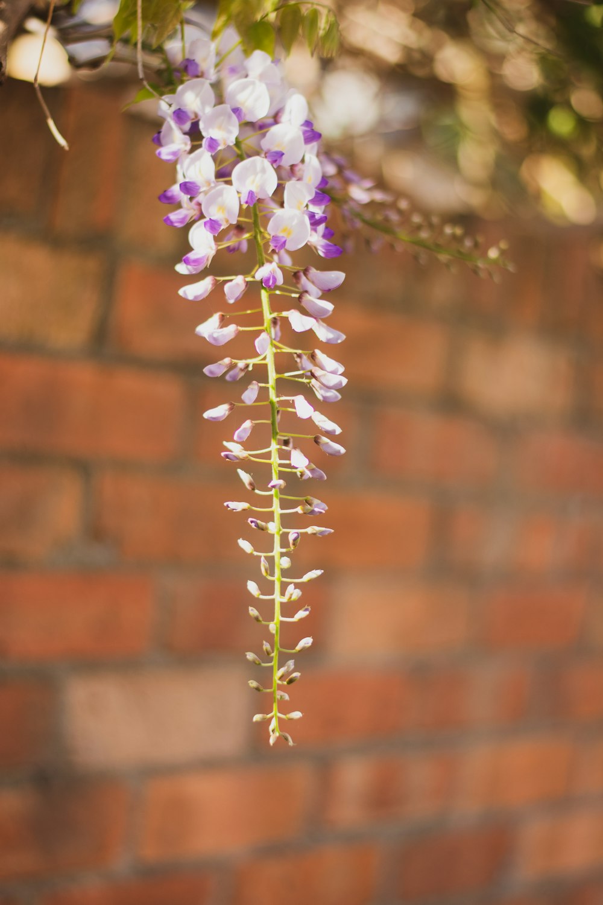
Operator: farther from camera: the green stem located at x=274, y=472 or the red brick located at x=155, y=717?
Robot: Farther: the red brick
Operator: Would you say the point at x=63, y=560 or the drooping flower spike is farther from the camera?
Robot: Farther: the point at x=63, y=560
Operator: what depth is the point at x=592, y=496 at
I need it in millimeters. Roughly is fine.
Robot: I'd say 1263 millimeters.
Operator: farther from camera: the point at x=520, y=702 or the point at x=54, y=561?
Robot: The point at x=520, y=702 is the farther one.
